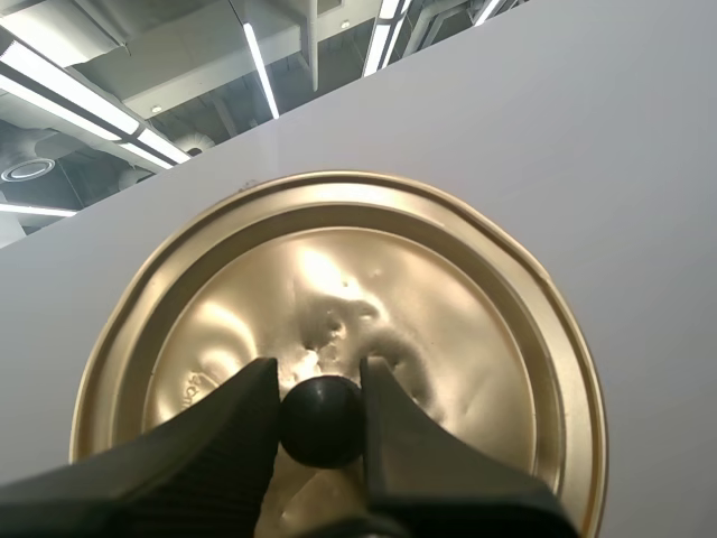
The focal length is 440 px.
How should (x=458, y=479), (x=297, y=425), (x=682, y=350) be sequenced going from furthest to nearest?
(x=682, y=350) → (x=297, y=425) → (x=458, y=479)

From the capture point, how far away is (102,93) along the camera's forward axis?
1.314ft

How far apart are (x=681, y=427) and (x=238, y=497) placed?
21.9 centimetres

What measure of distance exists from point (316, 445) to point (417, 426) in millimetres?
46

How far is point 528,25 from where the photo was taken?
0.843ft

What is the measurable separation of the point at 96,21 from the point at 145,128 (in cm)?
10.5

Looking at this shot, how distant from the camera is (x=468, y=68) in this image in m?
0.247

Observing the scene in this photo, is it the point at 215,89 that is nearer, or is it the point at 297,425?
the point at 297,425

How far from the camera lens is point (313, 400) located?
117 millimetres

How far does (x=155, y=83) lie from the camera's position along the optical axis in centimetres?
41.0

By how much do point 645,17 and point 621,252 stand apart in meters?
0.154

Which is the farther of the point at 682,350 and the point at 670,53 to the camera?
the point at 670,53

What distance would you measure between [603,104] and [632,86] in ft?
0.075

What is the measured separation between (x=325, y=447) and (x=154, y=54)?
43.0cm

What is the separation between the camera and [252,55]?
41.4 cm

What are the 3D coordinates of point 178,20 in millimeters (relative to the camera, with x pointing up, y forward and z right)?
(233, 408, -177)

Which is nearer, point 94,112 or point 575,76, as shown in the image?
point 575,76

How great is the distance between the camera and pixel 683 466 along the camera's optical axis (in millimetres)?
206

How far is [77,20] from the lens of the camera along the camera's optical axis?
400mm

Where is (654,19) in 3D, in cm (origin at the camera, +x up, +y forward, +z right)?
(15.1, 26.5, 17.7)

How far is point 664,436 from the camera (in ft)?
0.684

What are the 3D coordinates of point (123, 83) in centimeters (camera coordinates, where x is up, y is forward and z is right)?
(17.2, 40.7, -22.8)

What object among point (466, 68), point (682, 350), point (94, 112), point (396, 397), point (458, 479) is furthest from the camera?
point (94, 112)
